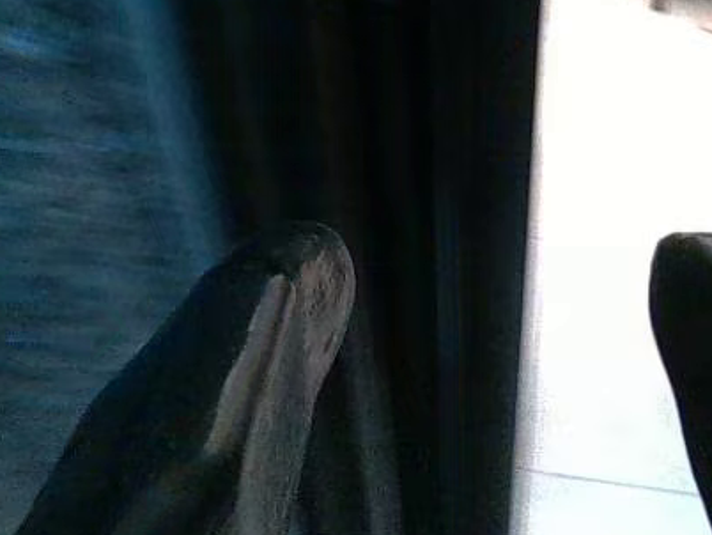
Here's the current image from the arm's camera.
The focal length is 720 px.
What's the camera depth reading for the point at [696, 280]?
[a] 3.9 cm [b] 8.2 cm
[b] 8.2 cm
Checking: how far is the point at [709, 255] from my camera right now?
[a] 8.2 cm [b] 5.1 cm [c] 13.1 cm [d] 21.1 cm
[a] 8.2 cm
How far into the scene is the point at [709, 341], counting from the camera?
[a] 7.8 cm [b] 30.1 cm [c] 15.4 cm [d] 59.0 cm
[a] 7.8 cm
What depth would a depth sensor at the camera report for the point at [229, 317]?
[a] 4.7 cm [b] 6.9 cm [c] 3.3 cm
[b] 6.9 cm
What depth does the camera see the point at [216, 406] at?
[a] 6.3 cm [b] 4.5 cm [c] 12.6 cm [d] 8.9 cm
[a] 6.3 cm
